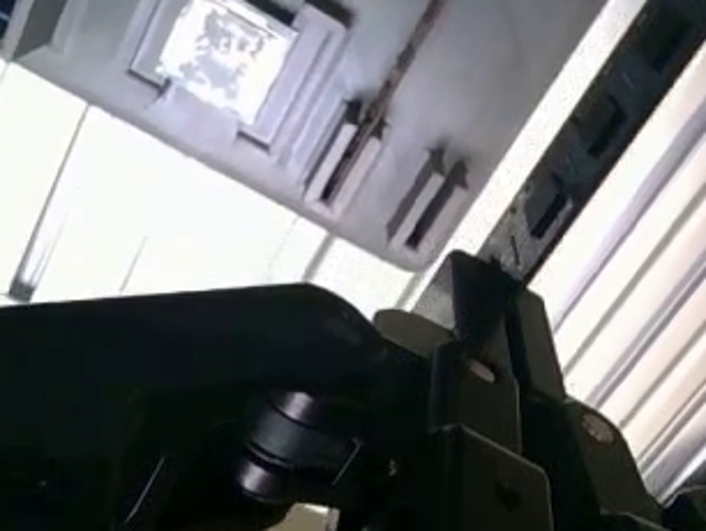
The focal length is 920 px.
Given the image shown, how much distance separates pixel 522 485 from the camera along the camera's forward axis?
0.090m

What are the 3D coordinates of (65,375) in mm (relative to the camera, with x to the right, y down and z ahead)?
(-26, 10, 86)

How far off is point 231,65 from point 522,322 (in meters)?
0.216

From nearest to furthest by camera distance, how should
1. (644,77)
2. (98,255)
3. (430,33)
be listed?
(644,77)
(430,33)
(98,255)

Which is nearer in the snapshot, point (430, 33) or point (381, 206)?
point (430, 33)

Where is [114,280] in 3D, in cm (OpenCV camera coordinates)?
(-9.7, 0.7, 38.7)

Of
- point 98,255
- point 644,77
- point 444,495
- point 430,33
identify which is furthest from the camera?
point 98,255

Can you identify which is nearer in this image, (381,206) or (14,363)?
(14,363)

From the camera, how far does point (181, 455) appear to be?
9.6 cm

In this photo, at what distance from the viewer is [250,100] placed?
1.095ft

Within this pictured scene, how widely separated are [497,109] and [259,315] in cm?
25.0

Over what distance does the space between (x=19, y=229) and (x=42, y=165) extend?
30 mm

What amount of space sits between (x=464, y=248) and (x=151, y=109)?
130 millimetres

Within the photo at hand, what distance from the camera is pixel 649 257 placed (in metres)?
0.367

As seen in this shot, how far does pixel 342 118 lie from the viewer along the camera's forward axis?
13.42 inches

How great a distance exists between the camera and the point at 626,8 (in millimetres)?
328

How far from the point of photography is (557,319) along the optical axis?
0.381m

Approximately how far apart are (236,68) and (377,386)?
0.240 metres

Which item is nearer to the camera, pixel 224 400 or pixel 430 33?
pixel 224 400

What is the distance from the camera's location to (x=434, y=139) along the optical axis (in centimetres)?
34.4

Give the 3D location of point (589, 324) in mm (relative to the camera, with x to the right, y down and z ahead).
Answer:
(101, 25, 381)

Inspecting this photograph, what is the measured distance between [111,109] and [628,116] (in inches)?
9.73

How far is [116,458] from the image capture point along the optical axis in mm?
80
